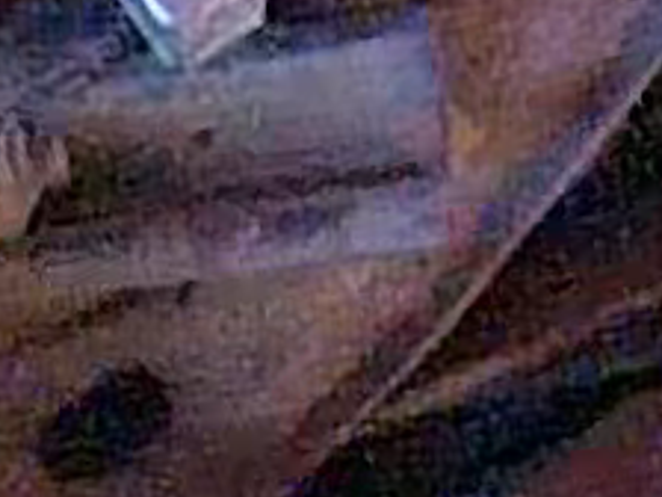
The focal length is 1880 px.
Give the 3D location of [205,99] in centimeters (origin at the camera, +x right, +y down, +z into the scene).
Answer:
(-3.6, -4.3, 54.5)

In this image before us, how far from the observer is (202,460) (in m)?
0.58

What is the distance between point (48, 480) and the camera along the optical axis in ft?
1.89

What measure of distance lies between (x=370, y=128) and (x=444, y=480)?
0.392 feet

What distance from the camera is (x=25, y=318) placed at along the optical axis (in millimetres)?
570

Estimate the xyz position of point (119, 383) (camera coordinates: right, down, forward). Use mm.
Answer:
(-65, 41, 578)

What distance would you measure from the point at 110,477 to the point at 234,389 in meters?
0.05

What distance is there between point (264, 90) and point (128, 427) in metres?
0.11

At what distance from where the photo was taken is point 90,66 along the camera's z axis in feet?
1.81

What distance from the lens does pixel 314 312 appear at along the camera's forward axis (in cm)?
58.1

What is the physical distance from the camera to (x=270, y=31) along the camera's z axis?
1.793 feet

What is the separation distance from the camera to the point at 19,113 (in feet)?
1.81

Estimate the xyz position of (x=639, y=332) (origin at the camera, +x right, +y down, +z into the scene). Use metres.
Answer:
(0.098, 0.027, 0.615)

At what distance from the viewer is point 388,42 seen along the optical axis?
552 mm

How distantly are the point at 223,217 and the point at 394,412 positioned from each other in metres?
0.08

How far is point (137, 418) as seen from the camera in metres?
0.58
